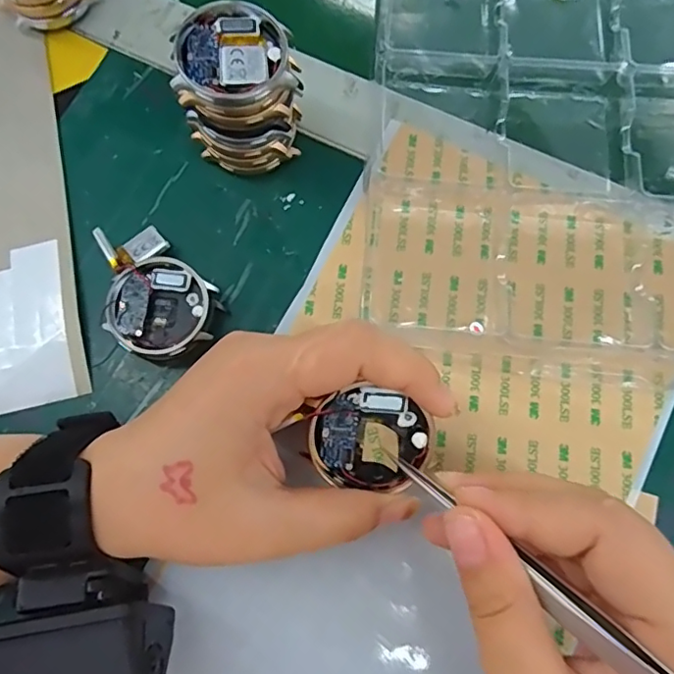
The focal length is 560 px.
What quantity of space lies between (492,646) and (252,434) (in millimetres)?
91

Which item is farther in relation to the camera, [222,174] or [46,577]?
[222,174]

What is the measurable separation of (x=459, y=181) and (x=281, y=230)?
0.294ft

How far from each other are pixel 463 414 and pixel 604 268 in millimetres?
95

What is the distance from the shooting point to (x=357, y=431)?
20.1cm

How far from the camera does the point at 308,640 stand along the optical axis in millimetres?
225

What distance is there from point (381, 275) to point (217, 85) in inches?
4.18

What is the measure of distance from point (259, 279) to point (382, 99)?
11.2cm

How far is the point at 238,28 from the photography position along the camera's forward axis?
0.737ft

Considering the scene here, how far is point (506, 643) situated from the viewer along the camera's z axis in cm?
15.0

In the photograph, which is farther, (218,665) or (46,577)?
(218,665)

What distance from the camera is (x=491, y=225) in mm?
264

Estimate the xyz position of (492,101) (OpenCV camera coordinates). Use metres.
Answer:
(0.078, -0.119, 0.282)

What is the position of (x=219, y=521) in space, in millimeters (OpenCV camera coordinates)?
(-38, 59, 179)

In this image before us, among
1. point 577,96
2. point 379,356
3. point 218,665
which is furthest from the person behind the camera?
point 577,96

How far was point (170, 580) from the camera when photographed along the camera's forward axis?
0.230 metres

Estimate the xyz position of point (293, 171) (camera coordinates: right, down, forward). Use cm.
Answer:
(-2.2, -8.3, 27.7)

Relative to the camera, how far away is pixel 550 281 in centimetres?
25.8

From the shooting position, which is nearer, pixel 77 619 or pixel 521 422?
pixel 77 619

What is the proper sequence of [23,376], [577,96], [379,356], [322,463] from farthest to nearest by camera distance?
[577,96]
[23,376]
[322,463]
[379,356]

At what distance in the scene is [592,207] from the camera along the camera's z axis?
0.266 meters

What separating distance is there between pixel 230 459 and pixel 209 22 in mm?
173

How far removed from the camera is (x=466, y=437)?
0.242 m
